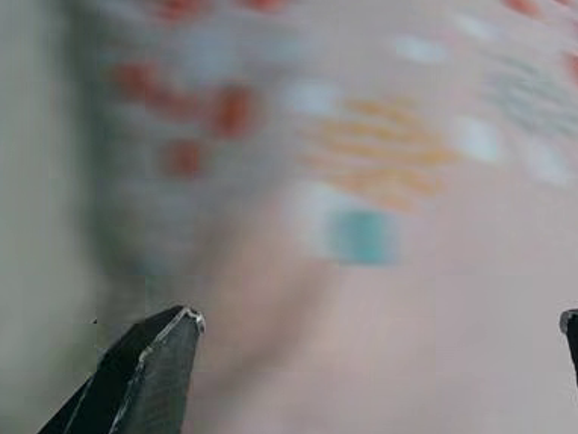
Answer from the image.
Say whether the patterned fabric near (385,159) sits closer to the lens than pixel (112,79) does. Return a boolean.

True

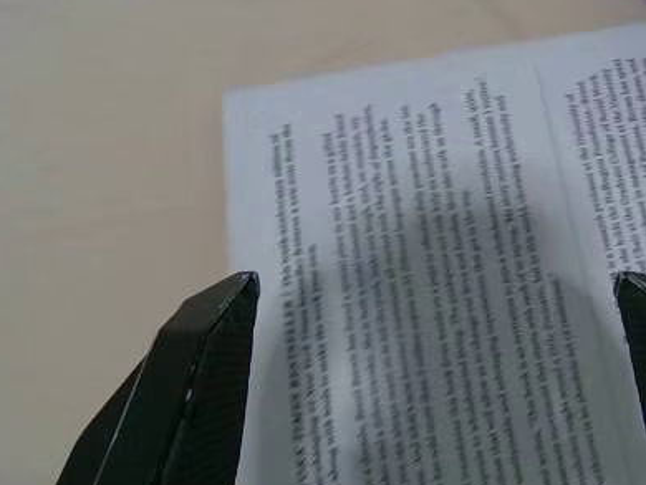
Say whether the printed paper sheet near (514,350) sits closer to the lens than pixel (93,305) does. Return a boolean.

True

